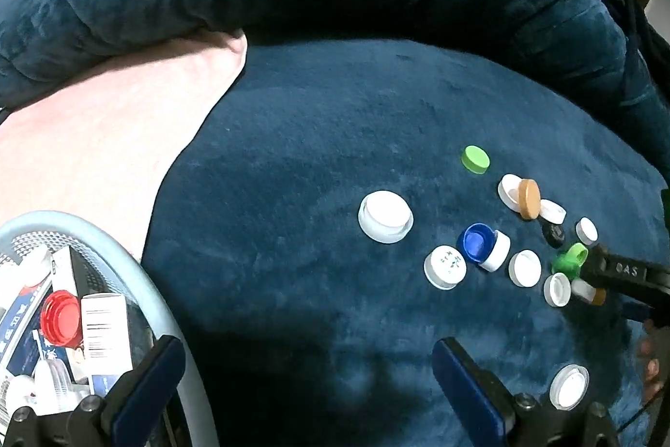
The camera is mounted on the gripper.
Q1. If the blue cap @ (476, 241) and the red cap @ (61, 316) swapped places, would the blue cap @ (476, 241) end up farther from the camera than it is now?
A1. no

Q2. A helper must lay a rope straight from the camera to one object. Which requires the longest rope, the red cap @ (61, 316) or the tan cap @ (528, 198)?
A2. the tan cap

Q3. Tapping the pink cloth @ (95, 135) on its left edge sends it which way, toward the centre or away from the centre of the image?
A3. toward the centre

Q4. For the red cap @ (61, 316) to have a smaller x coordinate than the blue cap @ (476, 241), which way must the x-axis increase across the image: left or right?
A4. right

